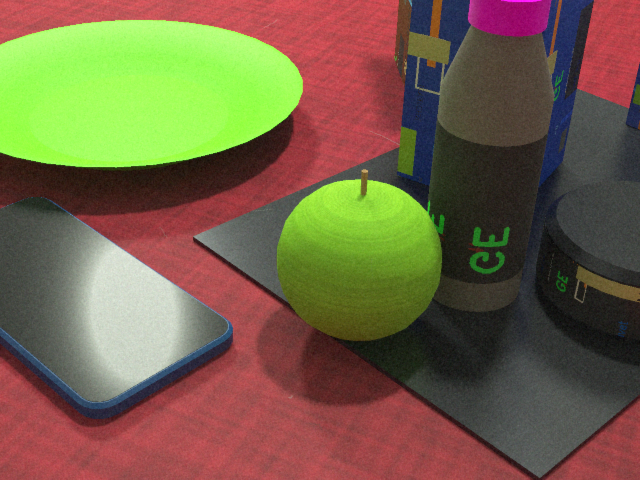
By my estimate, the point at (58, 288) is 406 millimetres from the camera.
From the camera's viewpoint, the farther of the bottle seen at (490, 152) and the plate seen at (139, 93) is the plate.
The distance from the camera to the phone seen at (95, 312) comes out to 393 millimetres.
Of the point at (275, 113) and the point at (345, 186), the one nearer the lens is the point at (345, 186).
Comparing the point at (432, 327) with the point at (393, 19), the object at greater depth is the point at (393, 19).
